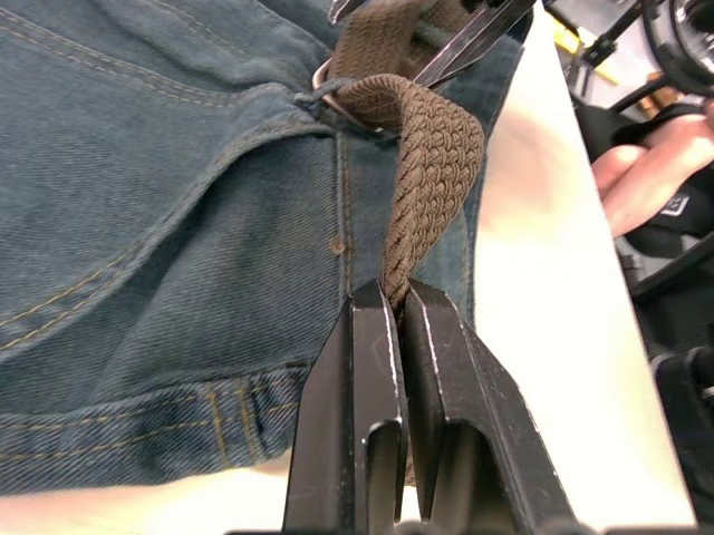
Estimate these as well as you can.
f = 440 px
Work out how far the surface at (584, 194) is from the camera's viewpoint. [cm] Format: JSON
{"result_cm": 28.7}
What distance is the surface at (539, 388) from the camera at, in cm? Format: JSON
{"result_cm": 18.7}
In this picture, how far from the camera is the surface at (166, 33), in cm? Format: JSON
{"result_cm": 18.2}
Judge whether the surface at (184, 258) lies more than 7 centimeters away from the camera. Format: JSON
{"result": true}
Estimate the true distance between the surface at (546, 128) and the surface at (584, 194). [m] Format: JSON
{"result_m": 0.059}
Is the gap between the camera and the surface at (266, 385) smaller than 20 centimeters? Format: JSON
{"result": true}
